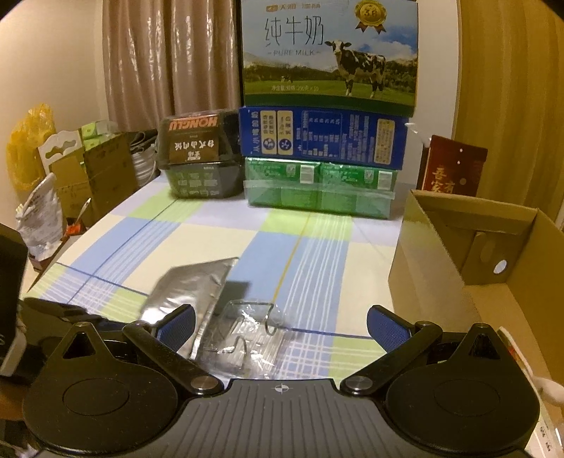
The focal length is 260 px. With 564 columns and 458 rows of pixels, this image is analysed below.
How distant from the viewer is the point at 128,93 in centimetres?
131.2

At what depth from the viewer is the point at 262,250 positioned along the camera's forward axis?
376mm

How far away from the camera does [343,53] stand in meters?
0.300

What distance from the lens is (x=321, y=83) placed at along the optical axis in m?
0.338

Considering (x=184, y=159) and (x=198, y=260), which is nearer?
(x=198, y=260)

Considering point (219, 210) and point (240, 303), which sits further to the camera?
point (219, 210)

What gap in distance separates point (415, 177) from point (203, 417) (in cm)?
47.3

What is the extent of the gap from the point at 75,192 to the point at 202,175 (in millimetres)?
838

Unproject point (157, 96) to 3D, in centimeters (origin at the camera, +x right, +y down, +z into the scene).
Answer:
(-71.6, -86.7, 124.8)

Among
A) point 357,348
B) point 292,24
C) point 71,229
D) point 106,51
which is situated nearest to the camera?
point 357,348

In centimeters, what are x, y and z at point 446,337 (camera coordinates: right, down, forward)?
(5.9, 3.3, 7.6)

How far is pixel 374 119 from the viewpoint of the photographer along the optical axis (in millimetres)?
350

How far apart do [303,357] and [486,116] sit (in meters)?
0.651

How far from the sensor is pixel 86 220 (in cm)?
91.9

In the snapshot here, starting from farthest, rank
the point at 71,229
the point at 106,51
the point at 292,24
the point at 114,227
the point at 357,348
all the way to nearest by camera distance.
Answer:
the point at 106,51
the point at 71,229
the point at 114,227
the point at 292,24
the point at 357,348

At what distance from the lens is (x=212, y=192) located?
504mm

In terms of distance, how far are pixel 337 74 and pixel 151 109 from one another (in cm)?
145.4

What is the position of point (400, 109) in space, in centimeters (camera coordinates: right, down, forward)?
(18.0, -20.1, 32.7)

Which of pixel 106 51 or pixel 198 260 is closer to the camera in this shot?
pixel 198 260

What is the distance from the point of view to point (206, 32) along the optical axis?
1.032m

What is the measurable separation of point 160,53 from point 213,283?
5.028 feet

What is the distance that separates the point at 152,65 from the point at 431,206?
5.368 feet

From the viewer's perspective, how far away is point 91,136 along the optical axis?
101.8 centimetres
